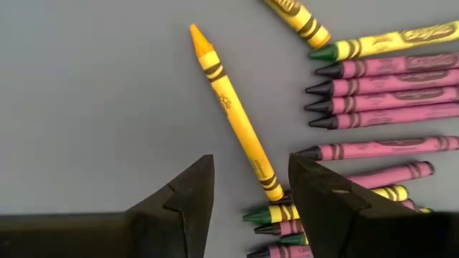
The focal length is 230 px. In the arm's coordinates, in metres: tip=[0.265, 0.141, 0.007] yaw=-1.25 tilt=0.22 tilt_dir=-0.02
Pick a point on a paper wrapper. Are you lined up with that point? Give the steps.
Paper wrapper: at (234, 118)
Where the gripper would land: (250, 164)
Offset right in the picture ~ -0.008 m
Offset up in the picture ~ 0.023 m
Picture right, in the arm's axes = (cos(yaw), sin(yaw)) = (cos(-1.25), sin(-1.25)) = (0.315, -0.949)
Picture up, in the arm's axes = (-sin(yaw), cos(yaw)) = (0.949, 0.315)
Move = offset right * picture right + offset up * picture up = -0.008 * (0.315, -0.949) + 0.023 * (0.949, 0.315) = (0.019, 0.015) m
New position = tip + move = (0.265, 0.141) + (0.019, 0.015) = (0.284, 0.156) m
Length of the move = sqrt(0.019**2 + 0.015**2) = 0.024 m
Lined up (within 0.02 m)? 0.024 >= 0.02, so no
